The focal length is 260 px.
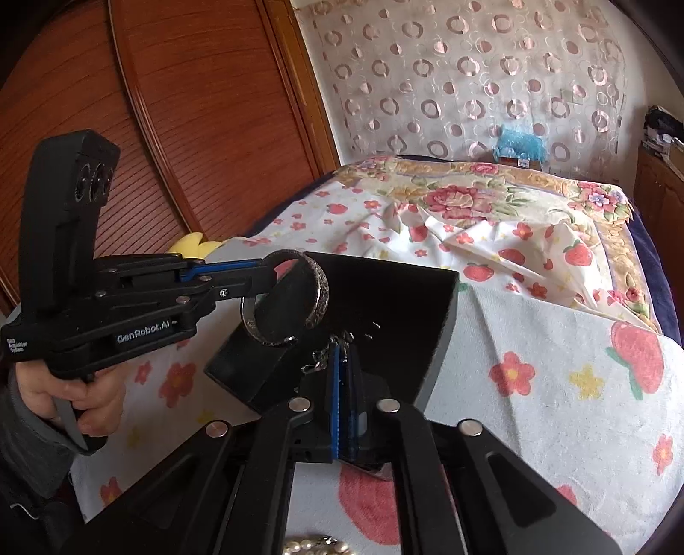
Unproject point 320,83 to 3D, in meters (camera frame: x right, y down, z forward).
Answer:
(-0.172, -1.697, 1.696)

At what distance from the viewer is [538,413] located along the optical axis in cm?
12.1

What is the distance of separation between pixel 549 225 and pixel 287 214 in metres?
0.863

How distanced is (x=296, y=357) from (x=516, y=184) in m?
1.111

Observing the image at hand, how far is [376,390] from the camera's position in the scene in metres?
0.090

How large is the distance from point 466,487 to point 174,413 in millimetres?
251

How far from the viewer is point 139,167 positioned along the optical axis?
0.605 metres

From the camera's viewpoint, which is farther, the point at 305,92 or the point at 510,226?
the point at 305,92

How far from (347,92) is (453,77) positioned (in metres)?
0.853

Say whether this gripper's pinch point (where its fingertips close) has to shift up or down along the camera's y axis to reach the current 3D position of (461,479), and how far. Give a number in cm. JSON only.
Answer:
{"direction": "down", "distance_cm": 1.6}

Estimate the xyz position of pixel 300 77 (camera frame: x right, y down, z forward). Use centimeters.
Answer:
(-31.4, -164.3, 154.6)

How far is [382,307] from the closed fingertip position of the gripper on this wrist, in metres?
0.084

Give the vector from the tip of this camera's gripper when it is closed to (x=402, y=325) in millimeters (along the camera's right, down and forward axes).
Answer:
(45, -8, 67)

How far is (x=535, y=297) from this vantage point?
47.0cm

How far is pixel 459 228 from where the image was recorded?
0.723 metres

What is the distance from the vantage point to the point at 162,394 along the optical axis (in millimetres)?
214

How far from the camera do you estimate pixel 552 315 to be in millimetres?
166

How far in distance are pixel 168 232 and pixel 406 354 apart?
2.982 feet

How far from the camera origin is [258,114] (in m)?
0.894

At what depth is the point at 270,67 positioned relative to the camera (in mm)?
841

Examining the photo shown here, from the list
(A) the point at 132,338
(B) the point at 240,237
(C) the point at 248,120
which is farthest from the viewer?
(C) the point at 248,120

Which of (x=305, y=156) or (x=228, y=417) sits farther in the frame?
(x=305, y=156)

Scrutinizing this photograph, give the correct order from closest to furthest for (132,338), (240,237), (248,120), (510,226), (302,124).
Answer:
(132,338)
(240,237)
(510,226)
(248,120)
(302,124)

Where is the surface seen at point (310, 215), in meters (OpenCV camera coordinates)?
(-0.109, -0.256, 0.904)

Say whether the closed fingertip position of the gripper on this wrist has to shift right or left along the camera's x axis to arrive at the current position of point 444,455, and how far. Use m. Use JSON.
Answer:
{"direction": "right", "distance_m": 0.030}

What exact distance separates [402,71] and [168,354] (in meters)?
2.045

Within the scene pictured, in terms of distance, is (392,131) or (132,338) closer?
(132,338)
